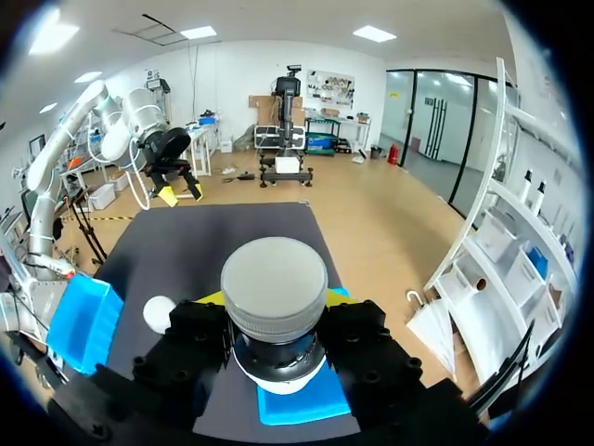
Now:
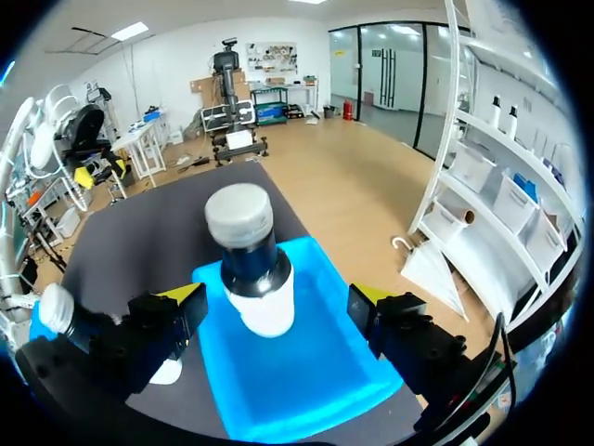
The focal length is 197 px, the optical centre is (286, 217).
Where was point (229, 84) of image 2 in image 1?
[288, 110]
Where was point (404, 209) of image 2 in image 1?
[425, 264]
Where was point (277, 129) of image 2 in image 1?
[324, 161]
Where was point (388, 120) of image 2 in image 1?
[430, 170]
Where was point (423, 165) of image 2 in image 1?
[453, 223]
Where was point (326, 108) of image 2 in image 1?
[373, 148]
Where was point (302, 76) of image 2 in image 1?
[355, 112]
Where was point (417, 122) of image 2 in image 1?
[456, 178]
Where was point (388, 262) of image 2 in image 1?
[398, 312]
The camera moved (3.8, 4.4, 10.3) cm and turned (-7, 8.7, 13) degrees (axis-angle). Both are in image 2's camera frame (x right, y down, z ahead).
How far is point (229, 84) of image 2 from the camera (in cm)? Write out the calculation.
Match in image 1: (288, 110)
Lens distortion: too large to triangulate
Estimated depth ≈ 179.5 cm
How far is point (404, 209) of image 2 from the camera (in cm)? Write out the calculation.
Match in image 1: (425, 264)
Lens distortion: too large to triangulate
Estimated depth ≈ 157.0 cm
